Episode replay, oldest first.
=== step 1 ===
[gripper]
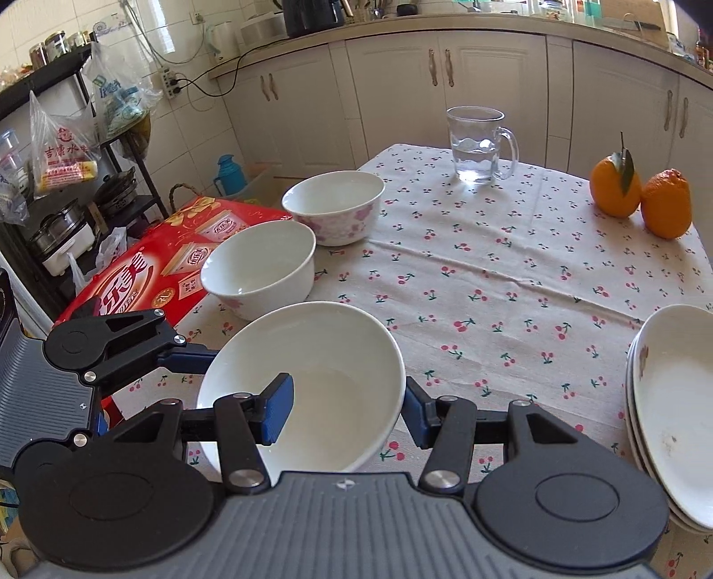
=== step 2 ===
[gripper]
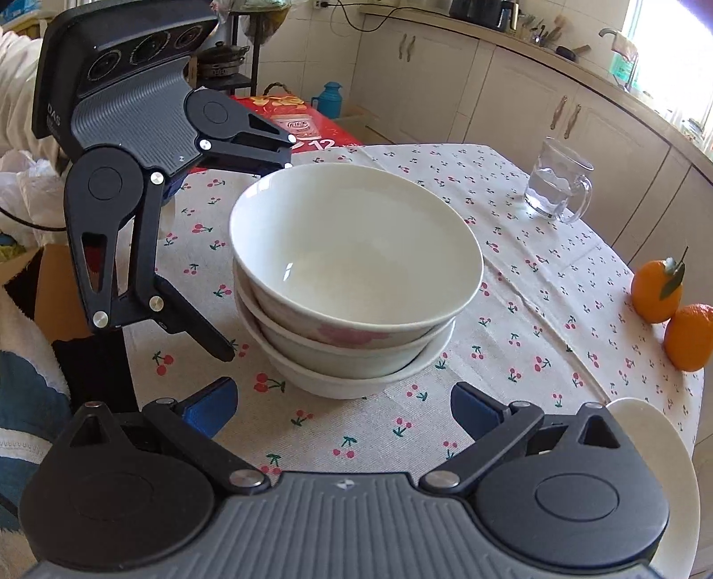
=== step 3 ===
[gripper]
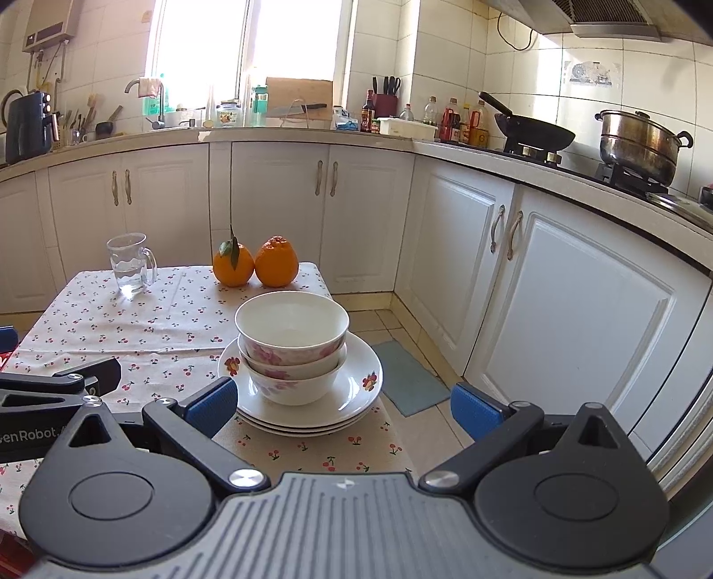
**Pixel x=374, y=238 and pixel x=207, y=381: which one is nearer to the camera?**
Pixel x=207, y=381

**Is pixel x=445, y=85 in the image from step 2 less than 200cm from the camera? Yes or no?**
Yes

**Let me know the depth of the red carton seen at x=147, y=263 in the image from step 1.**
49.3cm

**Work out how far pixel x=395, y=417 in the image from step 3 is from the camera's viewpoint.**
106.3cm

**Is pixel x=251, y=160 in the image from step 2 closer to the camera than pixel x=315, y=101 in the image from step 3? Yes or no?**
Yes

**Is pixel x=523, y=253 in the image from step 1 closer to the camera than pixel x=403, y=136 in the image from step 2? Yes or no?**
Yes

